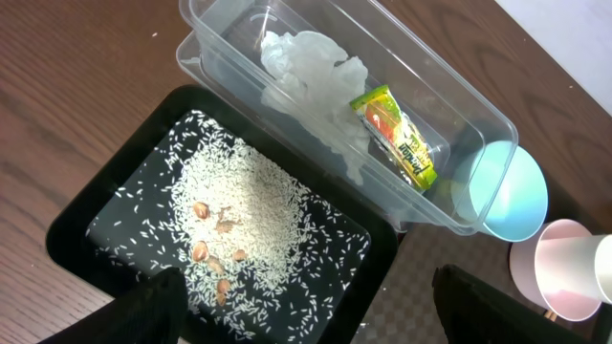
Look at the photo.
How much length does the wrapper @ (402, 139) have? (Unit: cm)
Roughly 13.3 centimetres.
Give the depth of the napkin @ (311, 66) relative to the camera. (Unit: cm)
33.6 centimetres or so.
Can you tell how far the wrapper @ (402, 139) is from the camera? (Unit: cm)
I'd say 36.5 centimetres.
